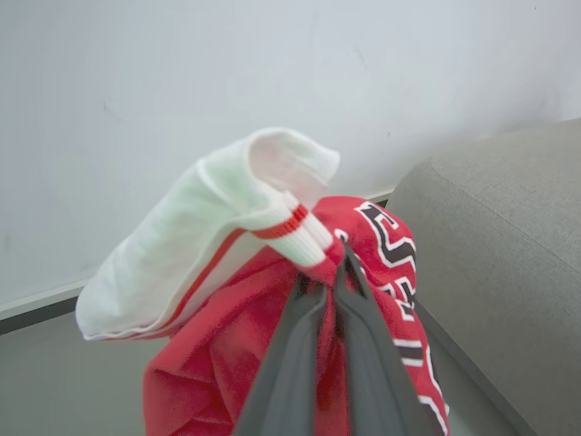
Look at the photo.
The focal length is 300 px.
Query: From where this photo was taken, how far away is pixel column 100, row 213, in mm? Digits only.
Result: 532
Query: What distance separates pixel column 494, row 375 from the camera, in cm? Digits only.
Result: 41.0
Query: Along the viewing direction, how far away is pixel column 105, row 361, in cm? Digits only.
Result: 54.7
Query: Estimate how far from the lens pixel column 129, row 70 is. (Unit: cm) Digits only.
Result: 42.9
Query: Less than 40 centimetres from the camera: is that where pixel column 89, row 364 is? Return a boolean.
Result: false
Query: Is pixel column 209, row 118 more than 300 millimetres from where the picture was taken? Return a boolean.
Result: true
